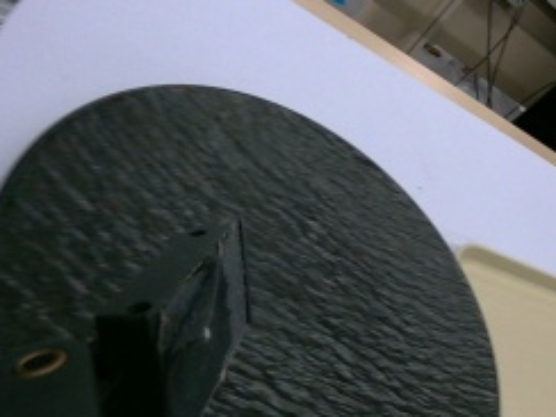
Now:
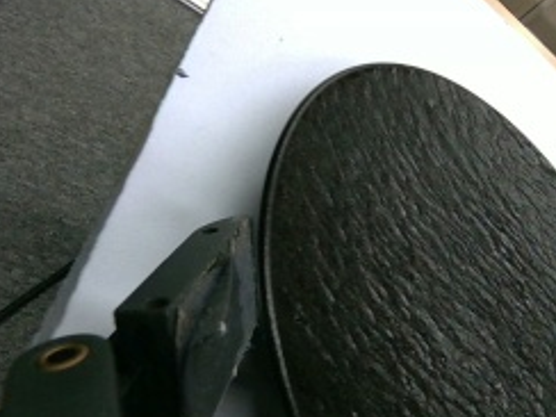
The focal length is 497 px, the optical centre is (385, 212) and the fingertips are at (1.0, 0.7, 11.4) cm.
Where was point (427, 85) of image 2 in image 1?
[216, 100]
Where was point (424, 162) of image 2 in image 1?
[218, 168]
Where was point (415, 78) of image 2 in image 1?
[201, 95]
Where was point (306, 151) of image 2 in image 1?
[54, 168]
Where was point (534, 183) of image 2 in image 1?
[349, 174]
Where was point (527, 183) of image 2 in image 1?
[341, 174]
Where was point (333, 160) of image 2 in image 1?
[96, 174]
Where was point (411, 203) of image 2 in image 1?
[199, 205]
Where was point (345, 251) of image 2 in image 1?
[106, 248]
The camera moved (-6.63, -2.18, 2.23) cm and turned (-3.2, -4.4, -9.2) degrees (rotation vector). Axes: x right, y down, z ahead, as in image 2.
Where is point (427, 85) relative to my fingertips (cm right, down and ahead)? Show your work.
In image 1: (216, 100)
Lens distortion: small
Without the rotation = (216, 100) rotated by (3.2, 4.4, 9.2) degrees = (277, 51)
Shift in x = 277 - 427 = -150 px
Pixels from centre = 277 - 385 = -108 px
Depth = (focal length * move right - pixels from centre * move ahead) / shift = (497 * (-6.63) - (-108) * 2.23) / (-150) = (-3295.11 - (-240.84)) / (-150) = -3054.27 / (-150) = 20.4 cm
Right of the camera = (x - centre x) * depth / focal length = (427 - 385) * 20.4 / 497 = 1.7 cm
Down from the camera = (y - centre y) * depth / focal length = (85 - 212) * 20.4 / 497 = -5.2 cm
From the fingertips = (right, down, depth) - fingertips = (1.7, -5.2, 20.4) - (1.0, 0.7, 11.4) = (0.7, -5.9, 9.0) cm
Between the fingers? no
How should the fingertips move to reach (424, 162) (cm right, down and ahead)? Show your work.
In image 1: (218, 168)
Lens distortion: small
Without the rotation = (218, 168) rotated by (3.2, 4.4, 9.2) degrees = (269, 118)
Shift in x = 269 - 424 = -155 px
Pixels from centre = 269 - 385 = -116 px
Depth = (focal length * move right - pixels from centre * move ahead) / shift = (497 * (-6.63) - (-116) * 2.23) / (-155) = (-3295.11 - (-258.68)) / (-155) = -3036.43 / (-155) = 19.6 cm
Right of the camera = (x - centre x) * depth / focal length = (424 - 385) * 19.6 / 497 = 1.5 cm
Down from the camera = (y - centre y) * depth / focal length = (162 - 212) * 19.6 / 497 = -2.0 cm
From the fingertips = (right, down, depth) - fingertips = (1.5, -2.0, 19.6) - (1.0, 0.7, 11.4) = (0.5, -2.7, 8.2) cm
Between the fingers? no
